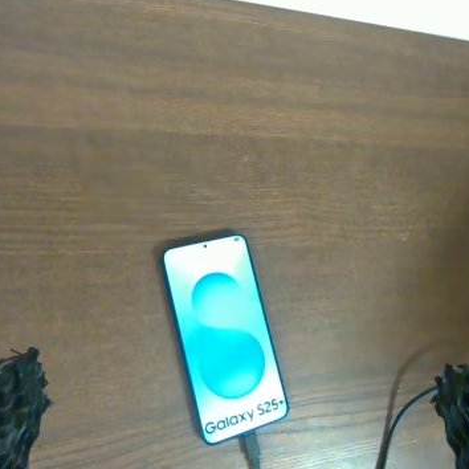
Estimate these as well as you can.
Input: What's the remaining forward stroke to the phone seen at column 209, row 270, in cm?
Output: About 23.5 cm.
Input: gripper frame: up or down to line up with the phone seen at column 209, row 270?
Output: Down.
